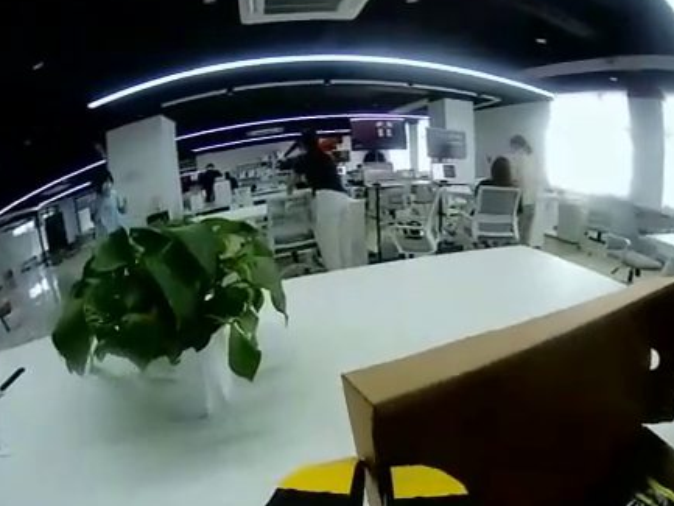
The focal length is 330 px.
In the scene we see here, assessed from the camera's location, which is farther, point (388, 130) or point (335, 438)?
point (388, 130)

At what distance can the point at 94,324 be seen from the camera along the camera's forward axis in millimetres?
312

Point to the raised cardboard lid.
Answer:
[514,408]

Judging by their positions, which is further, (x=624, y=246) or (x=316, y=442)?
(x=624, y=246)

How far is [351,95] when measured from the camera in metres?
5.591

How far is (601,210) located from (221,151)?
6.340 meters

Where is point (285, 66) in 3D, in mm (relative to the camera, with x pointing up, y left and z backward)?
(2641, 774, -4037)

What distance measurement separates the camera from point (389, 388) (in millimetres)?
100

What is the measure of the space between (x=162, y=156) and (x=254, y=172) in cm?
184.1

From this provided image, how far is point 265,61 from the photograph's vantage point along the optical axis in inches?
134.53

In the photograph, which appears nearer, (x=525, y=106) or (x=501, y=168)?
(x=501, y=168)

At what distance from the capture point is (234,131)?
19.055ft

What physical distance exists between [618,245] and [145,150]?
627.5 cm

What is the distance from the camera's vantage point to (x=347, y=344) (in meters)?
0.605

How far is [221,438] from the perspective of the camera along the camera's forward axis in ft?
1.265

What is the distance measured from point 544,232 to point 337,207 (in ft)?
9.497

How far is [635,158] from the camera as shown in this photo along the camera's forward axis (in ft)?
9.567

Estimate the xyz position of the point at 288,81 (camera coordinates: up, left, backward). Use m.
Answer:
(2.672, 0.798, -4.564)
